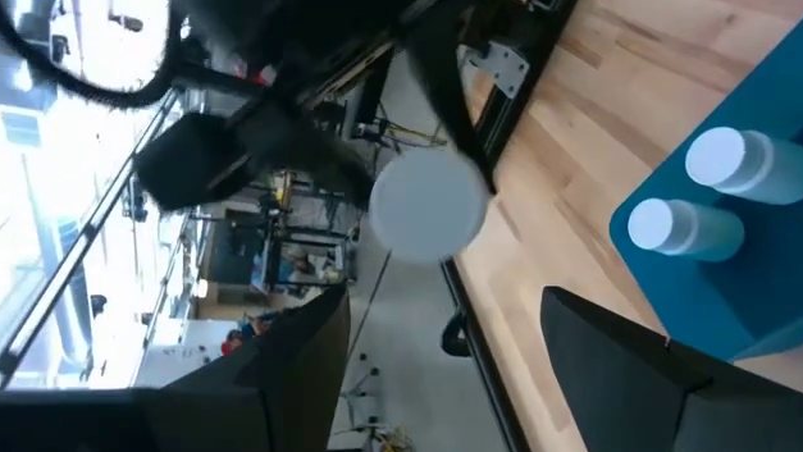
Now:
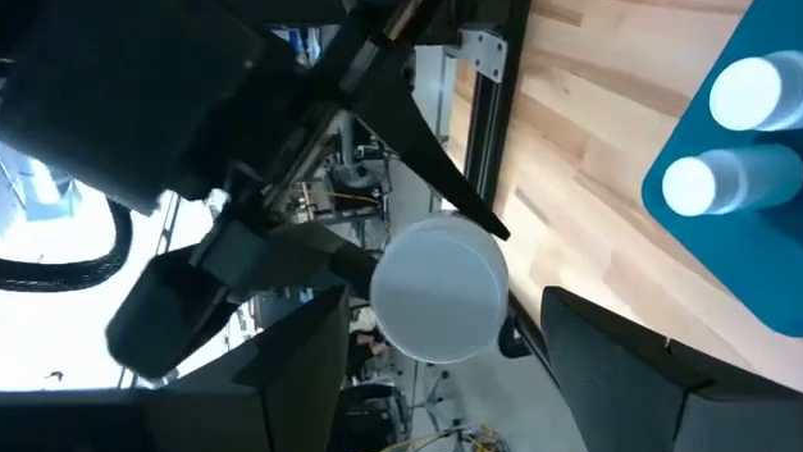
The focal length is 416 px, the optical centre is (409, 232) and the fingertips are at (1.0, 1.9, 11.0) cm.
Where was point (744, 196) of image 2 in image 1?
[691, 245]
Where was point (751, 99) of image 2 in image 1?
[717, 161]
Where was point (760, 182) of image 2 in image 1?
[706, 236]
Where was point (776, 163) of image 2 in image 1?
[724, 224]
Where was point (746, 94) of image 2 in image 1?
[715, 156]
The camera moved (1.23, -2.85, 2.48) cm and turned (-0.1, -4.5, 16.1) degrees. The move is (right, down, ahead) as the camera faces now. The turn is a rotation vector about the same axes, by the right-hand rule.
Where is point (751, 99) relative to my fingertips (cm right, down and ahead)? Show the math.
Same point in image 1: (717, 161)
Lens distortion: small
Without the rotation = (717, 161) rotated by (0.1, 4.5, -16.1) degrees = (736, 63)
Shift in y = 63 - 99 = -36 px
Pixels from centre = 63 - 232 = -169 px
Depth = (focal length * move down - pixels from centre * move ahead) / shift = (416 * (-2.85) - (-169) * 2.48) / (-36) = (-1185.6 - (-419.12)) / (-36) = -766.48 / (-36) = 21.3 cm
Right of the camera ≈ 17.7 cm
Down from the camera ≈ -6.9 cm
From the fingertips = (right, down, depth) - fingertips = (17.7, -6.9, 21.3) - (1.0, 1.9, 11.0) = (16.7, -8.8, 10.3) cm
Would the fingertips close on that exact spot? no
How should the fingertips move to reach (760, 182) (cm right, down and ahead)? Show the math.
Same point in image 1: (706, 236)
Lens distortion: small
Without the rotation = (706, 236) rotated by (0.1, 4.5, -16.1) degrees = (746, 143)
Shift in y = 143 - 182 = -39 px
Pixels from centre = 143 - 232 = -89 px
Depth = (focal length * move down - pixels from centre * move ahead) / shift = (416 * (-2.85) - (-89) * 2.48) / (-39) = (-1185.6 - (-220.72)) / (-39) = -964.88 / (-39) = 24.7 cm
Right of the camera ≈ 21.1 cm
Down from the camera ≈ -3.0 cm
From the fingertips = (right, down, depth) - fingertips = (21.1, -3.0, 24.7) - (1.0, 1.9, 11.0) = (20.1, -4.9, 13.7) cm
Would the fingertips close on that exact spot? no
